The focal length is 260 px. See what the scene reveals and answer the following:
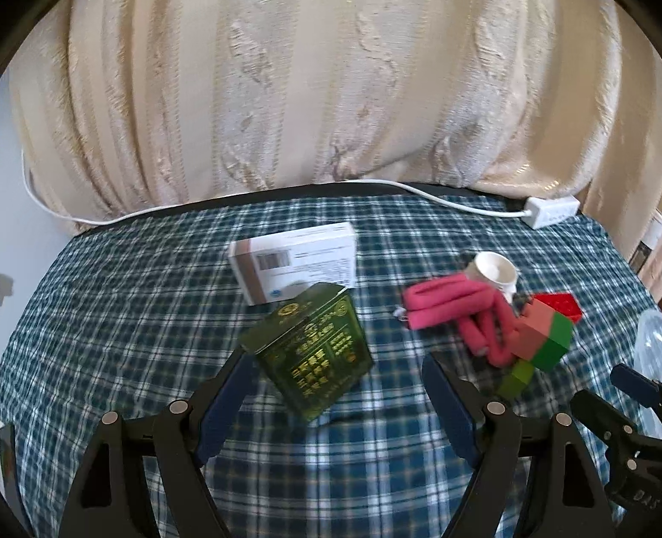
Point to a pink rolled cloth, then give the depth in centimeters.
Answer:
(446, 306), 19.5 centimeters

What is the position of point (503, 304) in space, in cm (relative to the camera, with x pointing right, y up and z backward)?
(14.6, -2.8, -18.6)

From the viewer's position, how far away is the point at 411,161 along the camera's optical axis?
0.367 meters

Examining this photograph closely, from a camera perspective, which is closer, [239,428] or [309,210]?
[239,428]

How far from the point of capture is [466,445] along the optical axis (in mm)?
58

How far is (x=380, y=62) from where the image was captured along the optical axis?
0.886 feet

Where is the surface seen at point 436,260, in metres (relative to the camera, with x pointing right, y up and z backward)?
(0.115, 0.010, -0.272)

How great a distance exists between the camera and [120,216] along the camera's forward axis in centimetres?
39.3

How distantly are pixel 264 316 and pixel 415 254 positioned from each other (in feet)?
0.562

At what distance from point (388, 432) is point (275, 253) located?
0.503 feet

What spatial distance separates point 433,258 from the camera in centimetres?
27.4

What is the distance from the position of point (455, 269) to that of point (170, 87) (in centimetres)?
43.9

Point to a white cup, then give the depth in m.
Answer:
[494, 270], 0.232 m

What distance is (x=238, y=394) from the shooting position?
0.087m

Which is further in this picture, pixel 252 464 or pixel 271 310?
pixel 271 310

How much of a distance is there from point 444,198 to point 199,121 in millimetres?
386

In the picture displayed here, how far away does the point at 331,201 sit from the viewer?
37.4 centimetres

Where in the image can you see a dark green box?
(313,351)

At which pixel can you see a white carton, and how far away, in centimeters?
(294, 261), 20.8 centimeters

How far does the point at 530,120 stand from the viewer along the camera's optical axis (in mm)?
306

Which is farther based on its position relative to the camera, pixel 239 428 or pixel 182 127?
pixel 182 127
